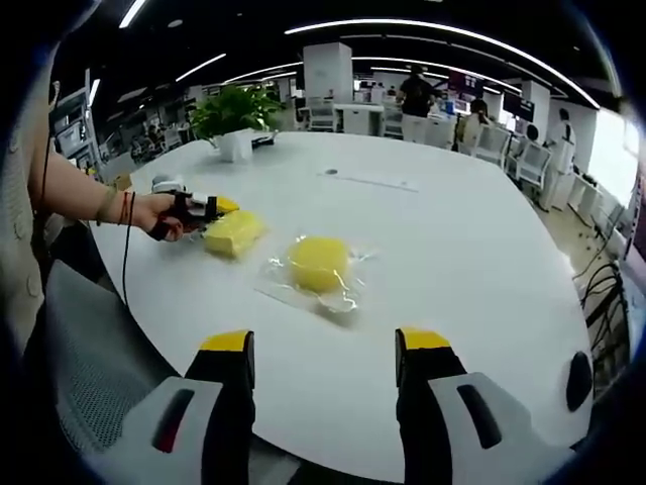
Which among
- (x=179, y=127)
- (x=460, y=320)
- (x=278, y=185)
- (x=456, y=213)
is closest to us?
(x=460, y=320)

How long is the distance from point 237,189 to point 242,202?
3.90 inches

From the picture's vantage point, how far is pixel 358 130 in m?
2.953

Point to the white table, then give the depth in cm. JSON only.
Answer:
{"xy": [485, 274], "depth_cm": 28.3}

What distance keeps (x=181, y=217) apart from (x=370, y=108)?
324.7 cm

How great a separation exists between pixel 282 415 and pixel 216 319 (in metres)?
0.155

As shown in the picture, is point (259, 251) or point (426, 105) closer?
point (259, 251)

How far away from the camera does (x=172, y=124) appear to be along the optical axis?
410.1 centimetres

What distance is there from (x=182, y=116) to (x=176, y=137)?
65.8 cm

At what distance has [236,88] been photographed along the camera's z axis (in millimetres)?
609

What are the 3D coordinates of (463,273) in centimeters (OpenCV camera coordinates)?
(22.6, 5.6, 29.1)

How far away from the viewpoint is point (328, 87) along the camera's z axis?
446.4 cm

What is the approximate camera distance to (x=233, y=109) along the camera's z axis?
2.099 feet

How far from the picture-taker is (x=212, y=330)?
0.235m

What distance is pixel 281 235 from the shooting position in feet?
1.273

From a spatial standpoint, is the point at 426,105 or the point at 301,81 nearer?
the point at 426,105

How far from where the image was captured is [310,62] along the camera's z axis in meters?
4.126

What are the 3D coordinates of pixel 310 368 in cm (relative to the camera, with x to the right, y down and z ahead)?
(-1.6, 14.1, 20.3)

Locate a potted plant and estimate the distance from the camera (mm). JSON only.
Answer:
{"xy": [234, 113], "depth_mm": 639}
